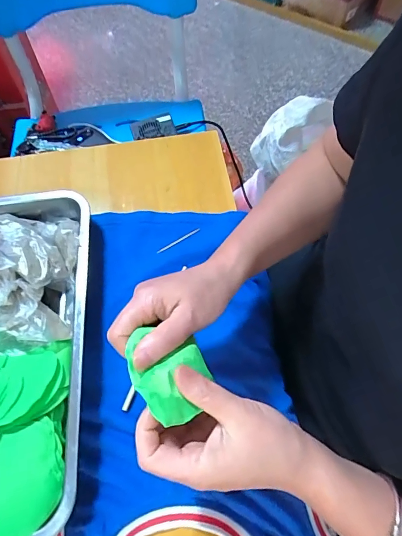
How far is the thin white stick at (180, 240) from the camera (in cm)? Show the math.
Opposite edges: (156, 253), (199, 228)
Real size: about 6.2 cm
Size in pixels = sqrt((199 - 156)^2 + (253 - 228)^2) = 50 px
Focal length: about 370 px
Depth = focal length * real size / size in pixels = 370 * 6.2 / 50 = 45.9 cm
